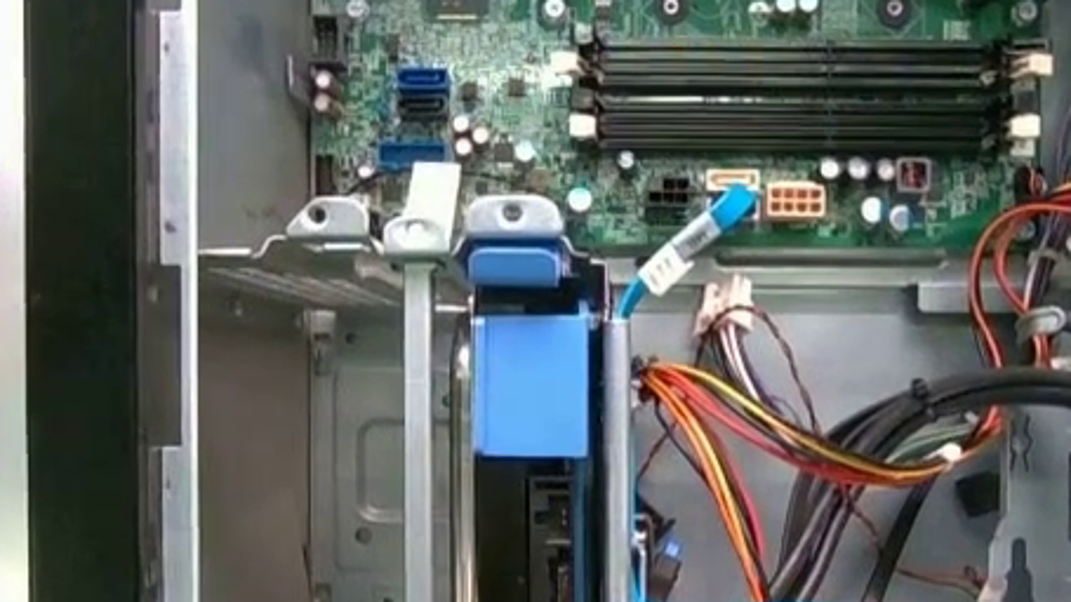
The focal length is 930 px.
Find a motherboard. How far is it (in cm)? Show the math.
Pixel: (629, 15)
Opposite edges: (316, 34), (1039, 34)
Span in the image = 1039 − 316 = 723 px
Physical span ≈ 24.1 cm
Depth = focal length × physical span / span in the image = 930 × 24.1 / 723 = 31.0 cm
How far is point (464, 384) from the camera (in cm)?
18.0
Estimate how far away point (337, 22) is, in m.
0.302
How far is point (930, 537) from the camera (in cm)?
33.0
